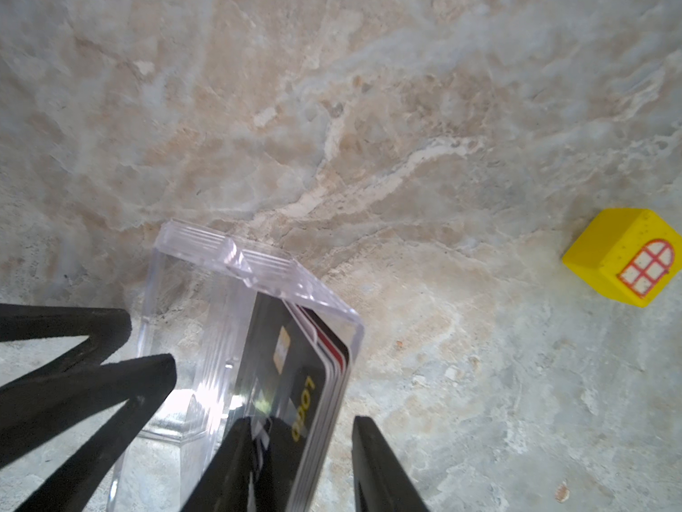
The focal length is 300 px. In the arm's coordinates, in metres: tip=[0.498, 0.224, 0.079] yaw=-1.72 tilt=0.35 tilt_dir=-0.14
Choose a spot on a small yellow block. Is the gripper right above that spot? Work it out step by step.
Small yellow block: at (627, 254)
Spot straight below the gripper: (298, 438)
Gap right in the picture ≈ 0.137 m
Gap up in the picture ≈ 0.050 m
Picture right, in the arm's axes = (cos(yaw), sin(yaw)) = (cos(-1.72), sin(-1.72)) = (-0.149, -0.989)
Picture up, in the arm's axes = (-sin(yaw), cos(yaw)) = (0.989, -0.149)
Move = gap right × picture right + gap up × picture up = 0.137 × (-0.149, -0.989) + 0.050 × (0.989, -0.149) = (0.029, -0.143) m
Goal = tip + move = (0.498, 0.224) + (0.029, -0.143) = (0.527, 0.081) m
Distance to move = √(0.029² + (-0.143)²) = 0.146 m
Lined up (within 0.02 m)? 0.146 ≥ 0.02, so no
